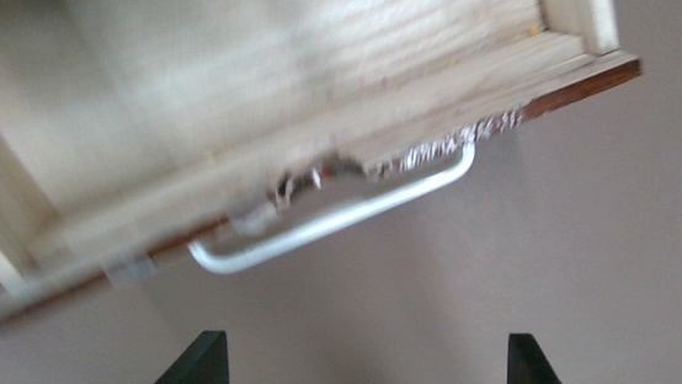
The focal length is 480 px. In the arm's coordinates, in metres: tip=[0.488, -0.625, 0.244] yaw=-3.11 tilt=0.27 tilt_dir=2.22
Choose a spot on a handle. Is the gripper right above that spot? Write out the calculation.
Handle: at (392, 193)
Going straight down, the gripper lands at: (347, 225)
Offset right in the picture ≈ 0.027 m
Offset up in the picture ≈ 0.017 m
Picture right, in the arm's axes = (cos(yaw), sin(yaw)) = (cos(-3.11), sin(-3.11)) = (-1.000, -0.032)
Picture up, in the arm's axes = (-sin(yaw), cos(yaw)) = (0.032, -1.000)
Move = offset right × picture right + offset up × picture up = 0.027 × (-1.000, -0.032) + 0.017 × (0.032, -1.000) = (-0.026, -0.018) m
New position = tip + move = (0.488, -0.625) + (-0.026, -0.018) = (0.462, -0.643) m
Distance to move = √((-0.026)² + (-0.018)²) = 0.032 m
Lined up (within 0.02 m)? 0.032 ≥ 0.02, so no
